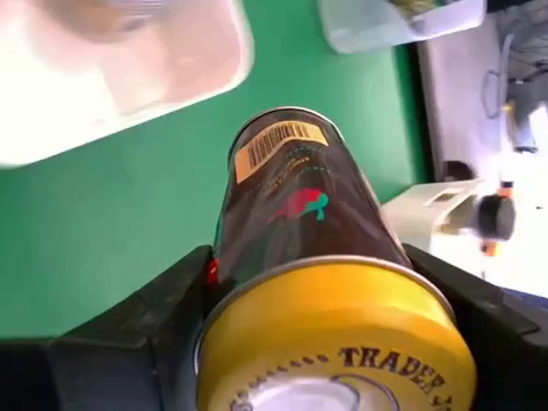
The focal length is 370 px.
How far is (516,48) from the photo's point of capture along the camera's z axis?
2.553 meters

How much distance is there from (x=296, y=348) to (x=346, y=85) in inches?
13.37

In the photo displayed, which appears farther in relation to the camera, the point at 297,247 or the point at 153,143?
the point at 153,143

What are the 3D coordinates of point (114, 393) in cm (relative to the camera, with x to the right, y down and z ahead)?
(-2.2, 2.6, 5.1)

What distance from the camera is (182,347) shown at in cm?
7.8

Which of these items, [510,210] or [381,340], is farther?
[510,210]

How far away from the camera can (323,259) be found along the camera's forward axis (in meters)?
0.068

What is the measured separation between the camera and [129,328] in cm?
6.1

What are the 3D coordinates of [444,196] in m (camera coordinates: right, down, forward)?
(0.177, -0.009, 0.387)

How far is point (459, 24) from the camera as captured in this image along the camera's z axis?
0.356m

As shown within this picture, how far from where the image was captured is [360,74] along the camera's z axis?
37.3 cm

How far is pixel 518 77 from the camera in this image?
2.612 m

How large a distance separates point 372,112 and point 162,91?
0.746 feet

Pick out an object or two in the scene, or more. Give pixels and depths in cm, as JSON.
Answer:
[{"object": "yellow-capped spice jar", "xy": [300, 217], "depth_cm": 8.2}]

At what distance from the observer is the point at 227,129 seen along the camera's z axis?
0.928ft

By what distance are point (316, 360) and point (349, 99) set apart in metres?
0.336

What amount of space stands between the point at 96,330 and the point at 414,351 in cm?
5.3

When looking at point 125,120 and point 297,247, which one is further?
point 125,120
